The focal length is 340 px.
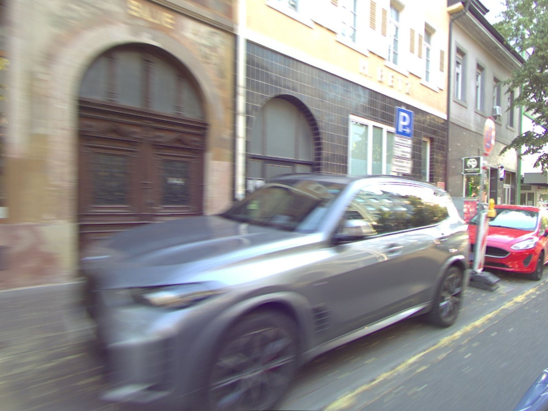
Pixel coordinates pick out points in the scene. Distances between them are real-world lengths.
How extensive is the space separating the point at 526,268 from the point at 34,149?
8.73 metres

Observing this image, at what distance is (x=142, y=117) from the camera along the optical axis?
596 cm

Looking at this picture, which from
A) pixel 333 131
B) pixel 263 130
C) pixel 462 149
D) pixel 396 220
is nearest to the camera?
pixel 396 220

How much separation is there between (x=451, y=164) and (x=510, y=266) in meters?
7.83

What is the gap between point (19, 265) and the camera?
477 centimetres

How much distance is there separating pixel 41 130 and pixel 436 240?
541 cm

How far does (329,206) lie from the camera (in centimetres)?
304

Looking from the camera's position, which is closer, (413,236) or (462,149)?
(413,236)

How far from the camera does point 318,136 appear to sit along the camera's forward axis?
342 inches

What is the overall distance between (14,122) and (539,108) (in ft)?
53.4

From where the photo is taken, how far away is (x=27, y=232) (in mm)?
4798

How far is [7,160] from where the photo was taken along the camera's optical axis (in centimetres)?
466

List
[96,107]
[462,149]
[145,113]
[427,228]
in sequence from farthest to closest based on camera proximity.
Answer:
1. [462,149]
2. [145,113]
3. [96,107]
4. [427,228]

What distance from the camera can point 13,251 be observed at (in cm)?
471

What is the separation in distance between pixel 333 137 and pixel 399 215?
18.5 ft

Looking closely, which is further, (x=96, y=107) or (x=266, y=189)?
(x=96, y=107)

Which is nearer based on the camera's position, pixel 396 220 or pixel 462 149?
pixel 396 220

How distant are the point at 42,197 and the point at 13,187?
0.35 meters

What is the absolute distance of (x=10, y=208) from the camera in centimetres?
468

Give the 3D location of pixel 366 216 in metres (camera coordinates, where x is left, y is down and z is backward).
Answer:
(-0.78, 0.09, -2.83)

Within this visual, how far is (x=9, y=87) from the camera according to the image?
4561 mm

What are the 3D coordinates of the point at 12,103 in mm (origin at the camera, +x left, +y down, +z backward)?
(3522, -1315, -4654)

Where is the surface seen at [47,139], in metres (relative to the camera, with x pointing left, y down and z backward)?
(3.23, -0.91, -4.92)
